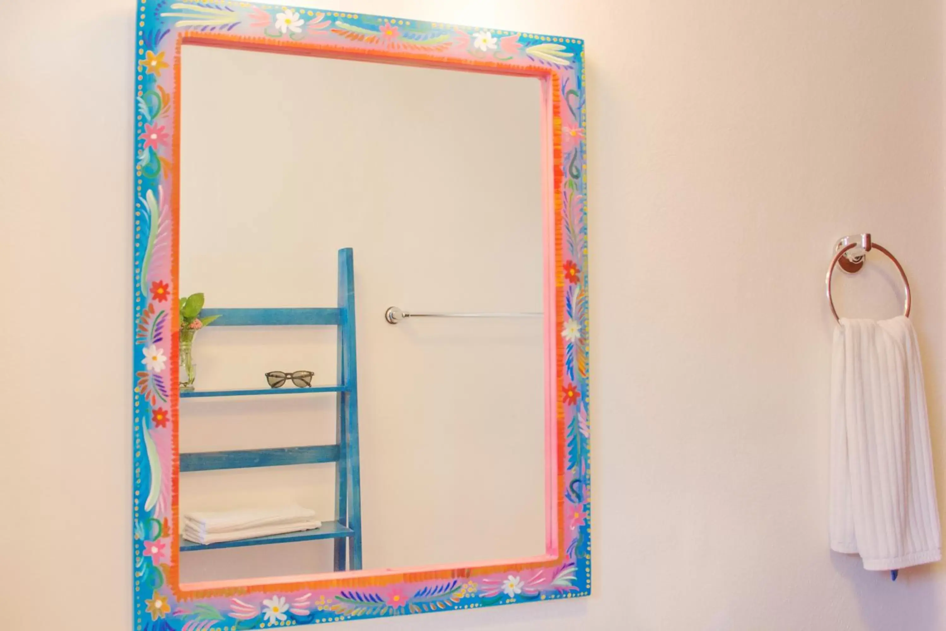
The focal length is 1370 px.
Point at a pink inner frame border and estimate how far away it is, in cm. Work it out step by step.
Pixel: (550, 324)
Opposite edges: (402, 56), (425, 578)
Size in pixels = √((425 − 402)² + (578 − 56)²) = 523 px
Real size ≈ 77.7 cm
Depth = focal length × real size / size in pixels = 1370 × 77.7 / 523 = 203.5 cm
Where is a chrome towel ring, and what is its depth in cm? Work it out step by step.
Pixel: (858, 262)
Opposite edges: (835, 248), (909, 290)
Size in pixels = √((909 − 835)² + (290 − 248)²) = 85 px
Real size ≈ 13.9 cm
Depth = focal length × real size / size in pixels = 1370 × 13.9 / 85 = 224.0 cm
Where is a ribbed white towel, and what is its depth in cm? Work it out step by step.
Pixel: (882, 446)
Opposite edges: (872, 320), (889, 568)
Size in pixels = √((889 − 872)² + (568 − 320)²) = 249 px
Real size ≈ 39.9 cm
Depth = focal length × real size / size in pixels = 1370 × 39.9 / 249 = 219.5 cm
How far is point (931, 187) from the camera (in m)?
2.315
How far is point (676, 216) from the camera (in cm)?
214.4
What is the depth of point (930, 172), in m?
2.315
